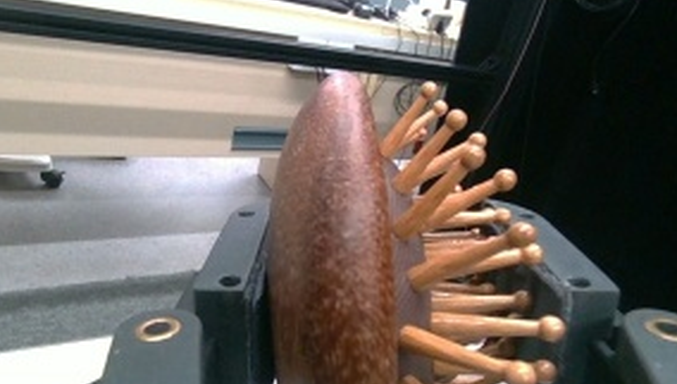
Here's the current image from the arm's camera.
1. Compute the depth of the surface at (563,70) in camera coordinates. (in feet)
It's 4.3 ft away.
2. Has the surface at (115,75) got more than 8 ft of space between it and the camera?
no
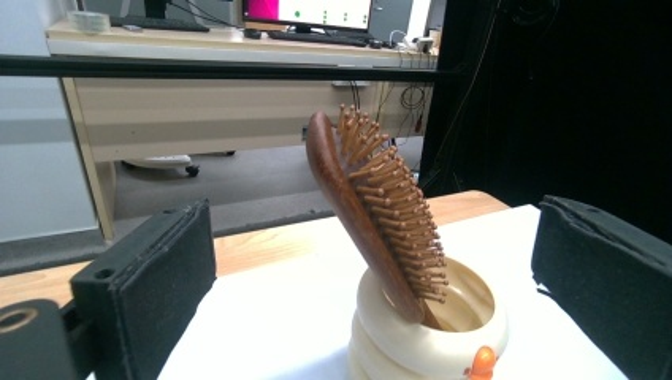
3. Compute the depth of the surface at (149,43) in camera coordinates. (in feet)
It's 3.5 ft away.
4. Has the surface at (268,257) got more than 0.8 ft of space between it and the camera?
yes
